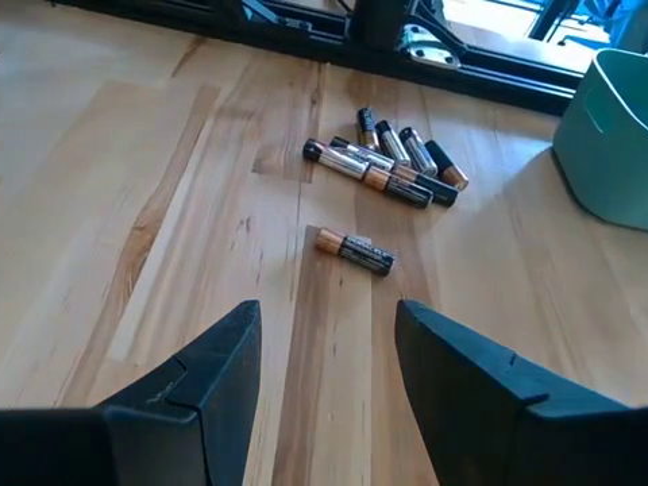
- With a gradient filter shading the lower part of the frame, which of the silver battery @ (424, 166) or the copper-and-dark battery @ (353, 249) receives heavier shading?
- the copper-and-dark battery
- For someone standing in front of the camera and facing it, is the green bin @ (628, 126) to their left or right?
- left
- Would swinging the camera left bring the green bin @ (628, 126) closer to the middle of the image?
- no
